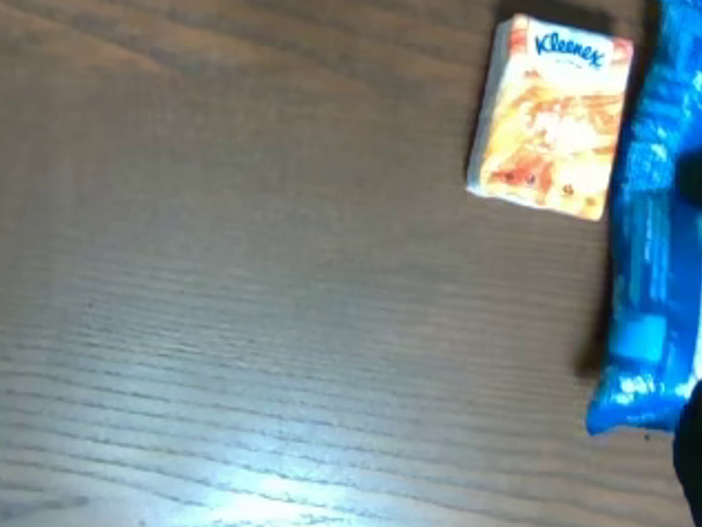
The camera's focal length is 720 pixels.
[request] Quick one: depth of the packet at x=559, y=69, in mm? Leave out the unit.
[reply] 282
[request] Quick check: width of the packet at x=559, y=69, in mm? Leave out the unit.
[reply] 54
